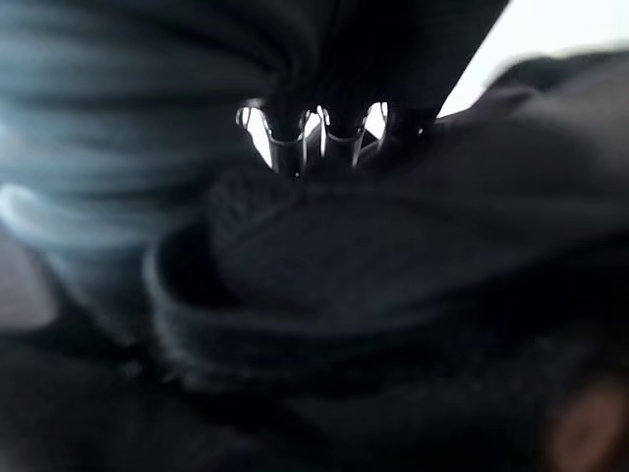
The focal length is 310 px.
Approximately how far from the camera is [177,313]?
0.202 ft

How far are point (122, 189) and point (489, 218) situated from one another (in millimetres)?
77

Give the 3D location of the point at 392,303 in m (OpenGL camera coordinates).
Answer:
(0.018, -0.010, -0.061)

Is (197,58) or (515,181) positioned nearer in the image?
(197,58)

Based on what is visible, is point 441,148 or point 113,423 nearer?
point 113,423

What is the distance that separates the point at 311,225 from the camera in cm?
6.5

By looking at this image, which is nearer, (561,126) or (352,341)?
(352,341)

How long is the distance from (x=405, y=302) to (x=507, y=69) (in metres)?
0.148

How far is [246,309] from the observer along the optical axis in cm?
6.2

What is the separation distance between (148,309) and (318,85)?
0.065 metres

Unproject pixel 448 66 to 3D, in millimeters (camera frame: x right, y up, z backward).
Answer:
(34, 42, -71)

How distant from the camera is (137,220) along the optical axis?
6.5cm

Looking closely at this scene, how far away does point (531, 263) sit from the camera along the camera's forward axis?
63 millimetres

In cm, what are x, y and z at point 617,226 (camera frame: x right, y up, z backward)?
(6.9, 0.5, -6.7)

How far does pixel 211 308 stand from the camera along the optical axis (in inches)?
2.44

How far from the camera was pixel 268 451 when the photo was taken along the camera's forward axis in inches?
2.09

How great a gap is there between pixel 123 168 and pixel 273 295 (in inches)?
1.50

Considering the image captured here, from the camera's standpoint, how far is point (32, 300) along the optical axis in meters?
0.064

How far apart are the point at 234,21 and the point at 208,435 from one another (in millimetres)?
68

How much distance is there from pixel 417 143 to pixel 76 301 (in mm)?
93

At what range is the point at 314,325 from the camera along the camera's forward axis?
0.060 meters
